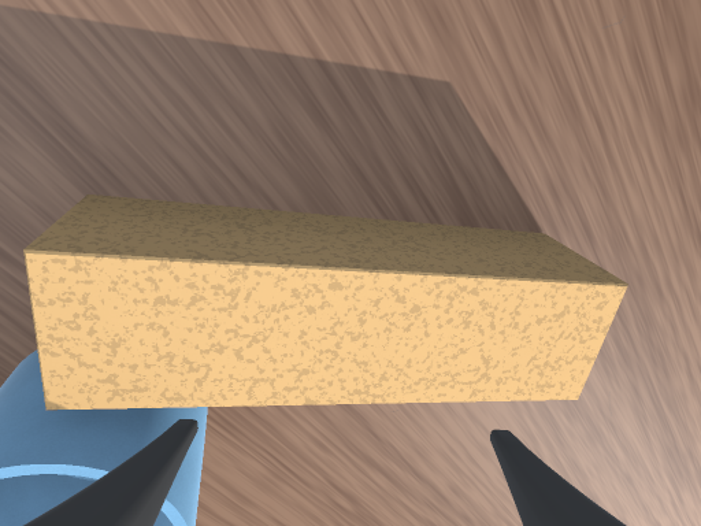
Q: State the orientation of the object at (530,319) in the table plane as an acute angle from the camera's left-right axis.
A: 9°
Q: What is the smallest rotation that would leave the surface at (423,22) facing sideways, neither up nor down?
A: 90°
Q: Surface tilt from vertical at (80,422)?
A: 0°
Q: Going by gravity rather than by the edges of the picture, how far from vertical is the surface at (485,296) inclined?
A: 90°
